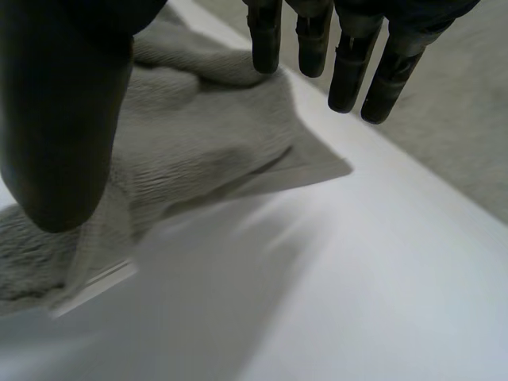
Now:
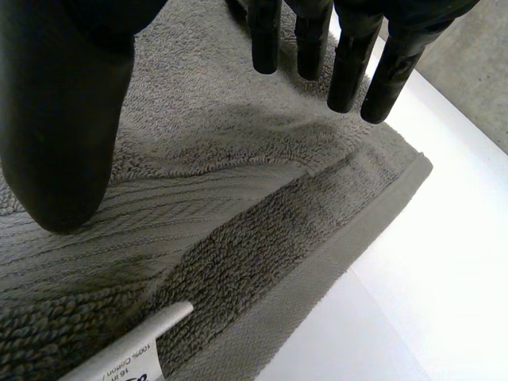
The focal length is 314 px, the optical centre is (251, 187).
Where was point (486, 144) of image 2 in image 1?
[368, 134]
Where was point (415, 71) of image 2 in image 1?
[300, 78]
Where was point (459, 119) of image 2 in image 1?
[343, 116]
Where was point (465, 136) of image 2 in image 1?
[349, 131]
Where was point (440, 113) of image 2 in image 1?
[325, 113]
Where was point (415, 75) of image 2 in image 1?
[300, 82]
